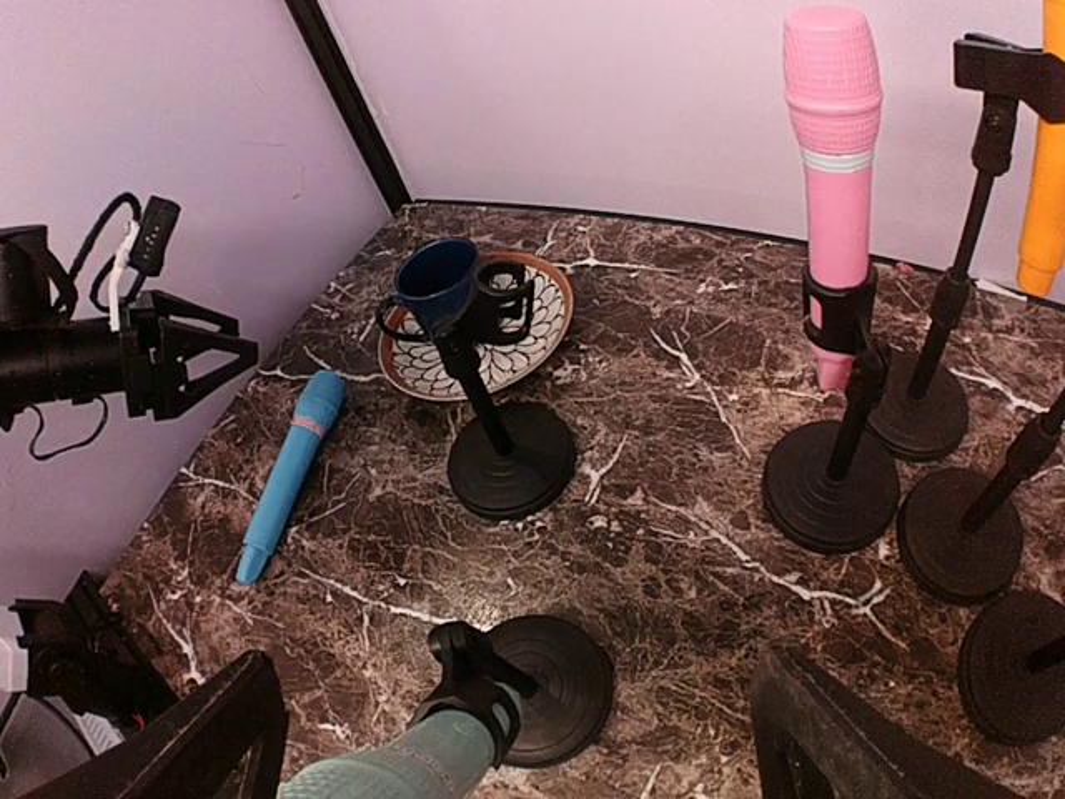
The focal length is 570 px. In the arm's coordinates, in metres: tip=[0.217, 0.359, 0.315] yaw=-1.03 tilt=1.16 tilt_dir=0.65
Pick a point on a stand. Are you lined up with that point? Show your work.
Stand: at (959, 520)
Going straight down, the gripper lands at: (640, 766)
Offset right in the picture ≈ 0.258 m
Offset up in the picture ≈ 0.120 m
Picture right, in the arm's axes = (cos(yaw), sin(yaw)) = (cos(-1.03), sin(-1.03)) = (0.515, -0.857)
Picture up, in the arm's axes = (-sin(yaw), cos(yaw)) = (0.857, 0.515)
Move = offset right × picture right + offset up × picture up = 0.258 × (0.515, -0.857) + 0.120 × (0.857, 0.515) = (0.236, -0.159) m
Goal = tip + move = (0.217, 0.359) + (0.236, -0.159) = (0.453, 0.200) m
Length of the move = √(0.236² + (-0.159)²) = 0.285 m
Lined up (within 0.02 m)? 0.285 ≥ 0.02, so no
